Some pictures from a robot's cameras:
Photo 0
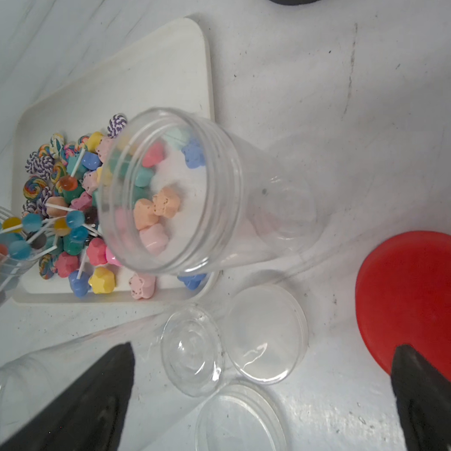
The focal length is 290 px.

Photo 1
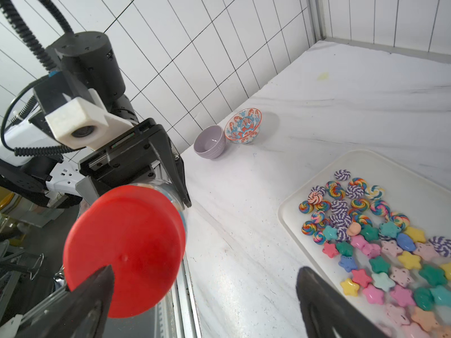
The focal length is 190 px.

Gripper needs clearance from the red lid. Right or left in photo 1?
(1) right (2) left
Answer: 1
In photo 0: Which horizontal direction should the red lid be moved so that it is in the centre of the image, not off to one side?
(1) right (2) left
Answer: 2
